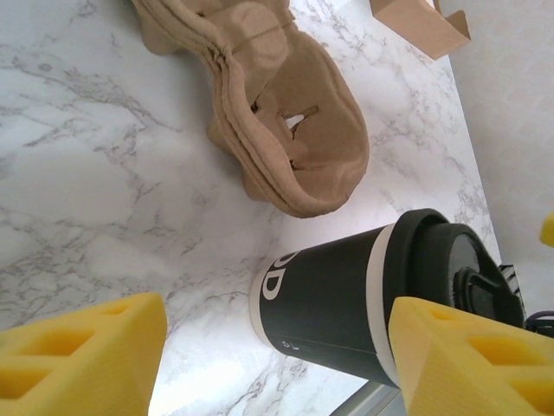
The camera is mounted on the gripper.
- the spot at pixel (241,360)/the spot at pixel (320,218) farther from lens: spot at pixel (320,218)
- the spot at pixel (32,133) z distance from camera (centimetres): 15.2
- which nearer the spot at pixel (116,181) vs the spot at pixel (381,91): spot at pixel (116,181)
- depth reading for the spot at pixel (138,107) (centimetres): 19.0
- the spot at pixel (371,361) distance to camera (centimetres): 14.1
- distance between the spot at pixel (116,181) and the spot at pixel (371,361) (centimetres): 14.8
